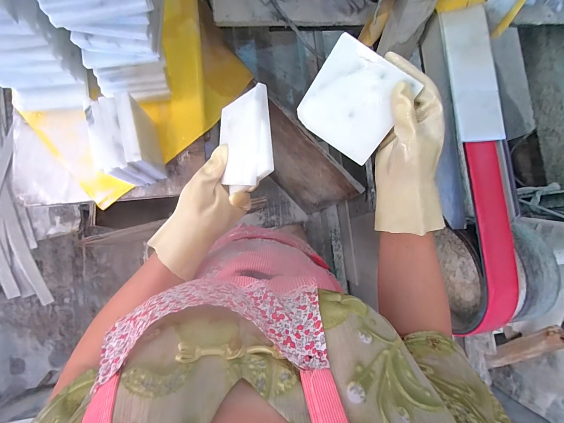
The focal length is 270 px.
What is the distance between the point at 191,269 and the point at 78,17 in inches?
12.29

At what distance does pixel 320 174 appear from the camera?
790 millimetres

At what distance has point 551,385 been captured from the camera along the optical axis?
1.070 metres

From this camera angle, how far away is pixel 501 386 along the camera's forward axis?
1.177m

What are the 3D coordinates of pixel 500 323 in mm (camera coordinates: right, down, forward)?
(458, 233, 561)

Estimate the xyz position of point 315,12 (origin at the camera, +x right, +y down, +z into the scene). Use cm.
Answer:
(7.5, -44.7, 60.4)

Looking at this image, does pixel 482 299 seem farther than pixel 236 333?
Yes

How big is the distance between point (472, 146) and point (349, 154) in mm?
406

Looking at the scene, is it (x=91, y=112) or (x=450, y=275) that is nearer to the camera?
(x=91, y=112)

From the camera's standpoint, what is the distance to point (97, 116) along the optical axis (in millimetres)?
365

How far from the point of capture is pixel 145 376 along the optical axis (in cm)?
16.8

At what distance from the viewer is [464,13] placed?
22.09 inches

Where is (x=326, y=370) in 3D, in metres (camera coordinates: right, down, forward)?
(0.030, 0.106, 0.179)

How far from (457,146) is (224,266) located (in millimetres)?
513

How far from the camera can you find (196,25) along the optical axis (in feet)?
1.645

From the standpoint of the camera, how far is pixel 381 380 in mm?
178

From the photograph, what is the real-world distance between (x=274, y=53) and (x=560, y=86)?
3.709 ft

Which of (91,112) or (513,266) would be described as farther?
(513,266)

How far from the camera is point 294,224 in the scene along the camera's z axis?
1228 millimetres

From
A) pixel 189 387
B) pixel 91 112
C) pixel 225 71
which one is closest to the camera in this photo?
pixel 189 387

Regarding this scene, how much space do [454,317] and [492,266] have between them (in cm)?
28.4

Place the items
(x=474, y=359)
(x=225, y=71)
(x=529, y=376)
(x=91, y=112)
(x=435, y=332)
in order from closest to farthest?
1. (x=435, y=332)
2. (x=91, y=112)
3. (x=225, y=71)
4. (x=474, y=359)
5. (x=529, y=376)

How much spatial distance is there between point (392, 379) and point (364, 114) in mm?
248
